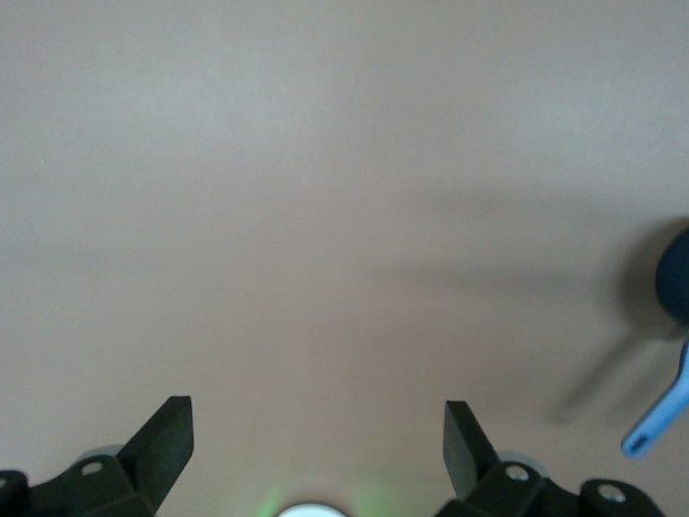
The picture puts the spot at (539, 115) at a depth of 21.0 in.
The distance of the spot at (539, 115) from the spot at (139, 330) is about 24.4 in.
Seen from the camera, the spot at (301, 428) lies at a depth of 25.9 in.
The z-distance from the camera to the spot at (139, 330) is 24.6 in.
